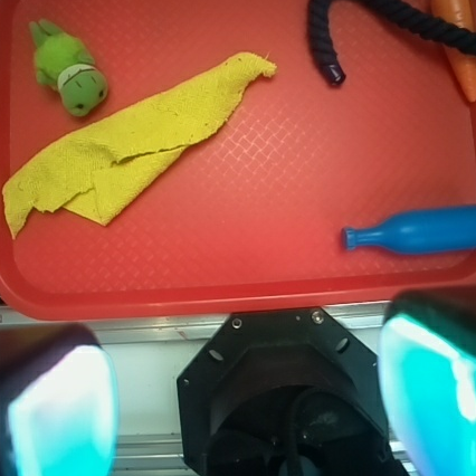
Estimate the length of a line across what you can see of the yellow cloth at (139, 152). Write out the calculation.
True size ≈ 19.9 cm
Endpoints: (7, 219), (238, 103)
Size in the image = sqrt((238 - 7)^2 + (219 - 103)^2) = 258 px
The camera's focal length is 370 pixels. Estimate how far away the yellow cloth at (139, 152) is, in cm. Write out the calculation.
Distance = focal length * true size / size in the image = 370 * 19.9 / 258 = 28.5 cm
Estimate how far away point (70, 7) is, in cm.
29.2
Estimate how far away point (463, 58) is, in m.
0.282
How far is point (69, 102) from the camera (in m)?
0.265
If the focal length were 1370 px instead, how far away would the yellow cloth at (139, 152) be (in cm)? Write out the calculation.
Distance = focal length * true size / size in the image = 1370 * 19.9 / 258 = 105.7 cm
